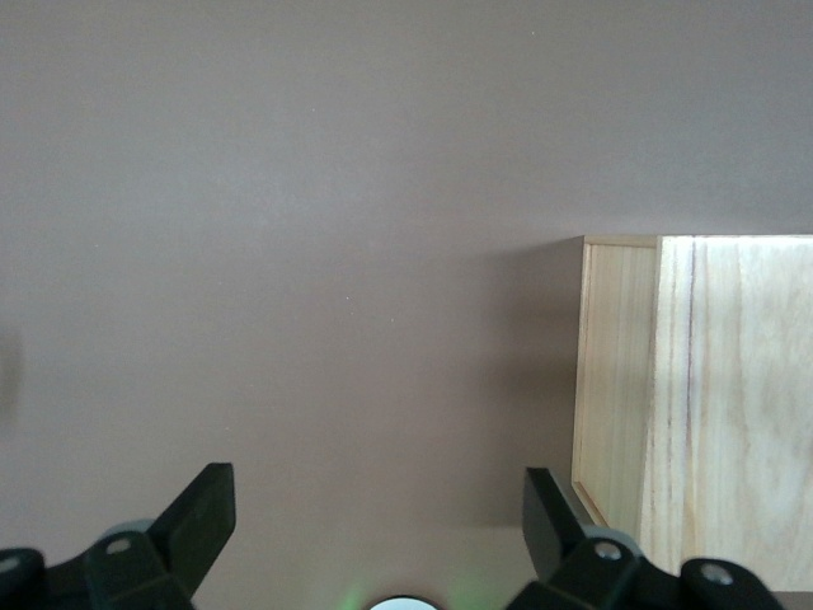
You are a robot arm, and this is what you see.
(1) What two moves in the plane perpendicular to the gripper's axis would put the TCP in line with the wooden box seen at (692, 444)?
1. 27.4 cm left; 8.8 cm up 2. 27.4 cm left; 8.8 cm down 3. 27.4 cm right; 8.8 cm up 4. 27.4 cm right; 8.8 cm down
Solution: 4
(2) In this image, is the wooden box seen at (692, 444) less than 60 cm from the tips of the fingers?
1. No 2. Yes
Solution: 2
